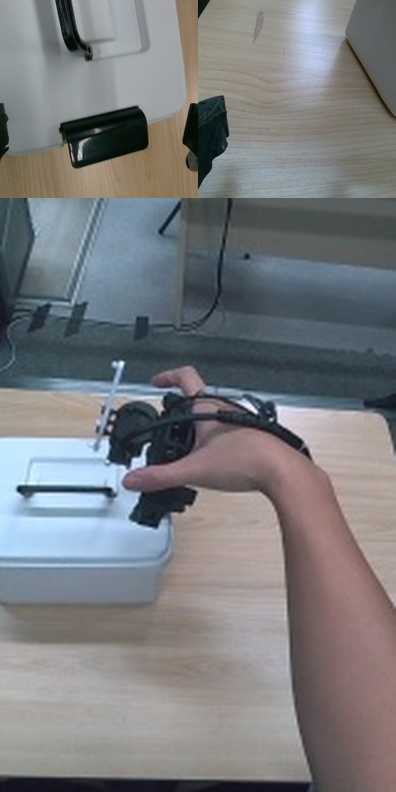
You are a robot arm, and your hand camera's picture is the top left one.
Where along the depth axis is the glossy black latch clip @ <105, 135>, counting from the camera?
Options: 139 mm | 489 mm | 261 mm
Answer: 139 mm
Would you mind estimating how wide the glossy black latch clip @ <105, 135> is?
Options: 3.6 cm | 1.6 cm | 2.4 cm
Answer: 3.6 cm
